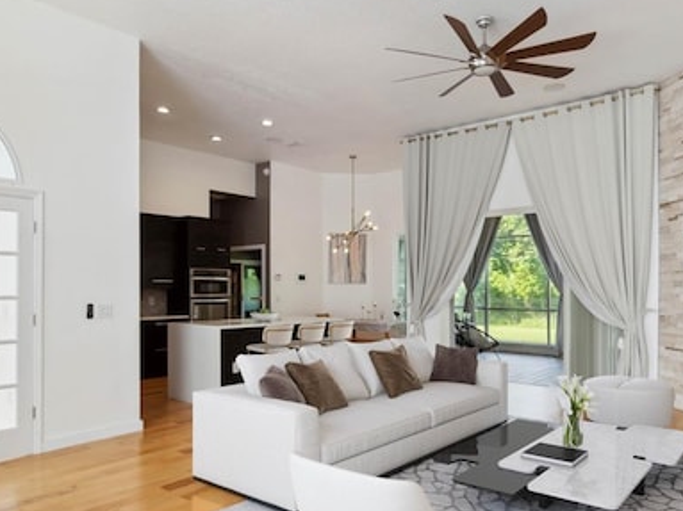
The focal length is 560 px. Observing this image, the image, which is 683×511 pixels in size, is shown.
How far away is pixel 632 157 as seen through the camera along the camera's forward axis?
5994 millimetres

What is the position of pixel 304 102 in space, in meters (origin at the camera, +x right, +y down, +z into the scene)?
(-0.43, -1.78, 6.69)

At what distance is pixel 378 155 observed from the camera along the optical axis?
362 inches

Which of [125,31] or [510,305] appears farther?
[510,305]

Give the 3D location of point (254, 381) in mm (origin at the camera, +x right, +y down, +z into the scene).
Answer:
(-588, 865, 3745)

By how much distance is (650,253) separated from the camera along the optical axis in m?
5.93

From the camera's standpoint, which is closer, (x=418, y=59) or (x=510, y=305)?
(x=418, y=59)

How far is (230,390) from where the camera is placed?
384 cm

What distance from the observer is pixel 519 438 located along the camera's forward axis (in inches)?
154

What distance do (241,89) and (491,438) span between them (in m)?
4.50

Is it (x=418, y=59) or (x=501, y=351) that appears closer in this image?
(x=418, y=59)

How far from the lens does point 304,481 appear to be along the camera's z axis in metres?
1.99

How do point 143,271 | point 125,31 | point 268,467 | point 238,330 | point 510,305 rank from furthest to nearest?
1. point 510,305
2. point 143,271
3. point 238,330
4. point 125,31
5. point 268,467

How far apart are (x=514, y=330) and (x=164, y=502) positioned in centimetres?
794

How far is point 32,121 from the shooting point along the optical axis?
4551 mm

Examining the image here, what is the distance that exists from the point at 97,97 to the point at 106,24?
1.98ft

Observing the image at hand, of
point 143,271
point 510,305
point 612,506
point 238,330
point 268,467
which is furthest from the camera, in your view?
point 510,305

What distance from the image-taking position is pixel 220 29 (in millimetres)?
4879

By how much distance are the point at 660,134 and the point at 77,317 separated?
6038 millimetres

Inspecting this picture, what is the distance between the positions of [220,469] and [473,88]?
4682 mm

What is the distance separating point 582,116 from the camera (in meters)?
6.38

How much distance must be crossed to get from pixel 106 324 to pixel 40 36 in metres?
2.38

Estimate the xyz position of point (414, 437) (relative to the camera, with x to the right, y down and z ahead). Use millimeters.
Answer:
(530, 1315, 3908)
